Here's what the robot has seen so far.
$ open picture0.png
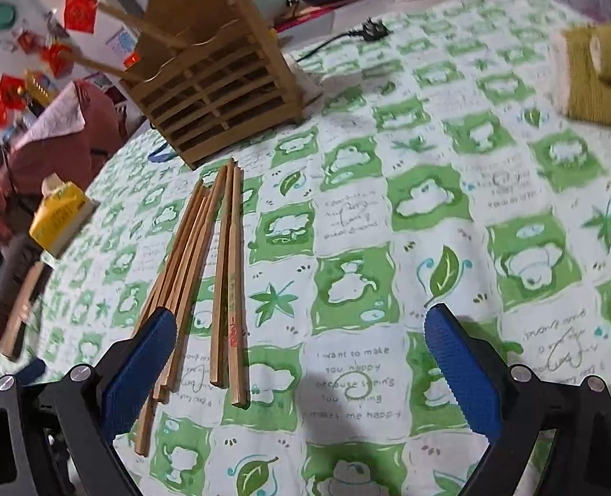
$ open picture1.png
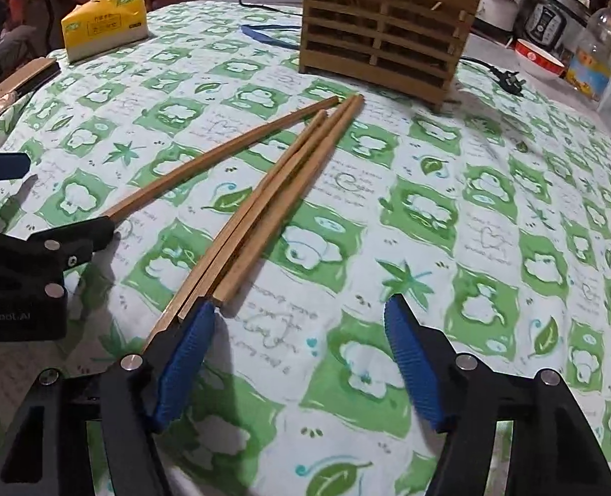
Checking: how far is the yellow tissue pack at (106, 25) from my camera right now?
Around 24.8 cm.
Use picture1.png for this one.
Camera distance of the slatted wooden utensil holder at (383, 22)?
It's 19.6 cm away.
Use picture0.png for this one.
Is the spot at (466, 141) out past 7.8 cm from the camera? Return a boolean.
True
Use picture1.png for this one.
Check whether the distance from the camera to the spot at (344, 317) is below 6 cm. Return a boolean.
False
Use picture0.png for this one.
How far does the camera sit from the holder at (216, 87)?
I'd say 24.7 cm.
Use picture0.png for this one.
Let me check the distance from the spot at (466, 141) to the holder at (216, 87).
The distance is about 21.7 cm.
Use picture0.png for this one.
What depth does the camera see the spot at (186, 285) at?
The camera is 20.0 cm from the spot at (186, 285).
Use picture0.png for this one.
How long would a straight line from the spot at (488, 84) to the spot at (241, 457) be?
Around 29.4 cm, point to point.
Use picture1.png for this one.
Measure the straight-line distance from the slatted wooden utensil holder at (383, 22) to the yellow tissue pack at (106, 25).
Roughly 33.5 cm in a straight line.
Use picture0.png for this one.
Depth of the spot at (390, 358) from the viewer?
It's roughly 11.9 cm from the lens.
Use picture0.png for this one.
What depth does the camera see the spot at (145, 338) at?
That's 8.7 cm.
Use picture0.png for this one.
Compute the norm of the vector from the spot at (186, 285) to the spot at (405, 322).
Somewhere around 14.5 cm.
